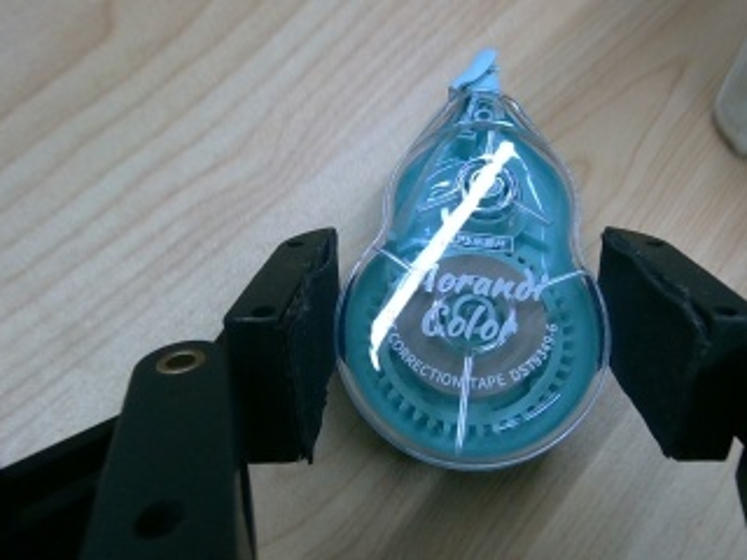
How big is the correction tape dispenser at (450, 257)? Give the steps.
Actual size: about 6.4 cm
Endpoints: (419, 139), (505, 464)
Apparent size = sqrt((505 - 419)^2 + (464 - 139)^2) = 336 px
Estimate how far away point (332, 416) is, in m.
0.11
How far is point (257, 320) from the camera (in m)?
0.07
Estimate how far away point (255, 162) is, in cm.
12.7
